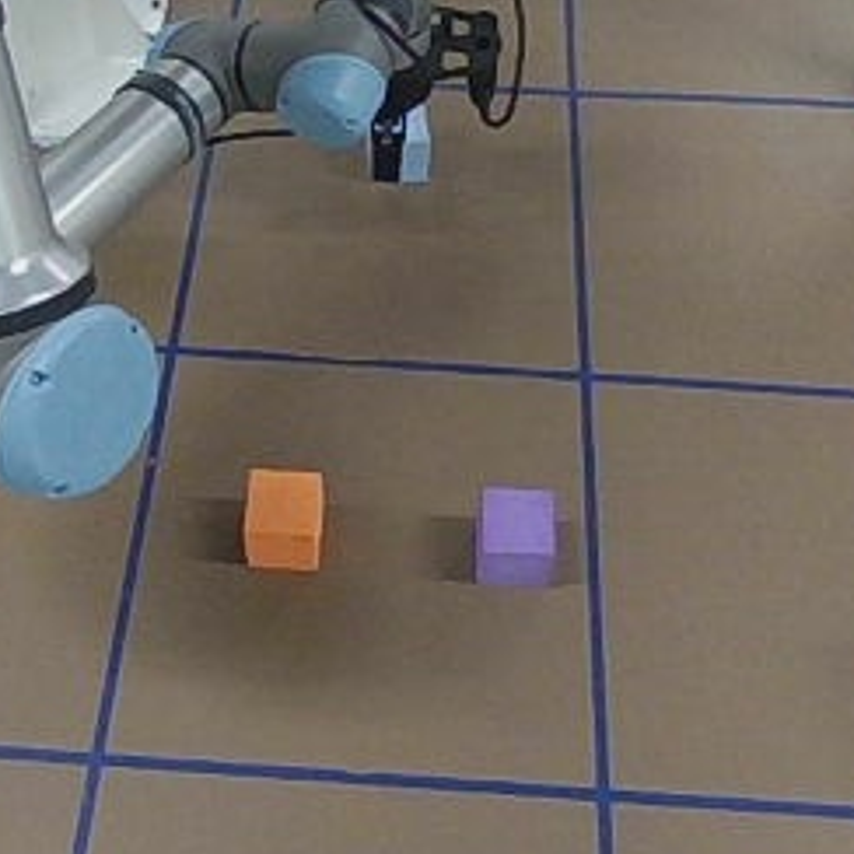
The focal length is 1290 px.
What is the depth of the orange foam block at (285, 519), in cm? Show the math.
Endpoints: (285, 470), (285, 568)
Physical span ~ 8.5 cm
Span in the image = 568 - 470 = 98 px
Distance from the camera = focal length * physical span / span in the image = 1290 * 8.5 / 98 = 111.9 cm
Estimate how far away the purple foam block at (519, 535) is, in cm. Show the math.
Endpoints: (519, 484), (519, 586)
Physical span ~ 8.7 cm
Span in the image = 586 - 484 = 102 px
Distance from the camera = focal length * physical span / span in the image = 1290 * 8.7 / 102 = 110.0 cm
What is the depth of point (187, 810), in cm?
99.3
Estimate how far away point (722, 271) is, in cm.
130.5
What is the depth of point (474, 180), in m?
1.378
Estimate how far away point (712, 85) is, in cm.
146.4
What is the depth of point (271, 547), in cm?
109.5
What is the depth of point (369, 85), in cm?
100.8
